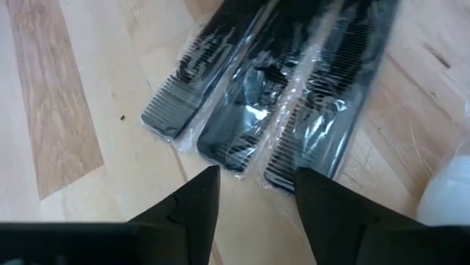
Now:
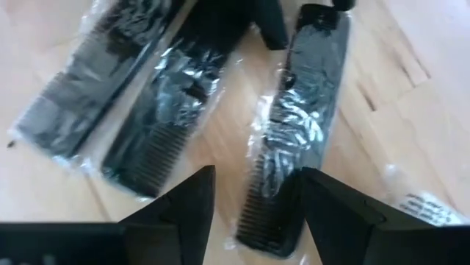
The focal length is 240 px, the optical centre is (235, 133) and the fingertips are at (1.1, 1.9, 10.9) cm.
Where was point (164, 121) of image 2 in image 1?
[249, 102]
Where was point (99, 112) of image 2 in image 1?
[199, 101]
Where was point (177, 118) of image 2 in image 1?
[260, 98]
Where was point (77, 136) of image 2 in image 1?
[183, 121]
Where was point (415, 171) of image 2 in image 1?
out of view
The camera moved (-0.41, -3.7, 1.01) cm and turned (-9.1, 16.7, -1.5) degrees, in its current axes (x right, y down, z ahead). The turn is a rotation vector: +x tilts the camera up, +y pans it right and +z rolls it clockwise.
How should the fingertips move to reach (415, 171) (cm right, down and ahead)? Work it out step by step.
Match in image 1: out of view, so can't triangulate
Estimated depth ~ 11.9 cm
Right of the camera = (x - centre x) * depth / focal length = (415 - 235) * 11.9 / 240 = 8.9 cm
Down from the camera = (y - centre y) * depth / focal length = (171 - 133) * 11.9 / 240 = 1.9 cm
Offset = (right, down, depth) - fingertips = (8.9, 1.9, 11.9) - (1.1, 1.9, 10.9) = (7.8, 0.0, 1.0) cm
Is that point where the fingertips would close? no
